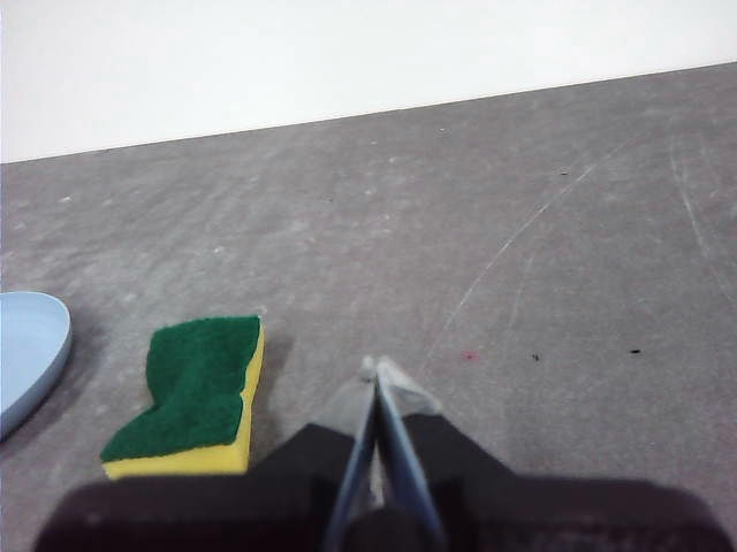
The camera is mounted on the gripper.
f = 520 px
Between the spot at x=627, y=513 and the spot at x=184, y=389, how much farther out is the latter? Give it in cm.
=> About 22.4 centimetres
The spot at x=574, y=472 is how far from the camera? Give it in cm.
=> About 23.6 centimetres
What's the camera's distance to the spot at x=7, y=75? Give it in cm.
=> About 79.5 centimetres
How far is the spot at x=167, y=35 beyond the spot at x=477, y=490 as seen from the camera? Give it in cm.
=> About 68.3 centimetres
Camera distance of the spot at x=712, y=416? Give it in cm.
=> About 24.8 centimetres
How far would I have to move to get from the spot at x=574, y=472 to the spot at x=627, y=513 in a straight line? Give it in cm.
=> About 20.4 centimetres
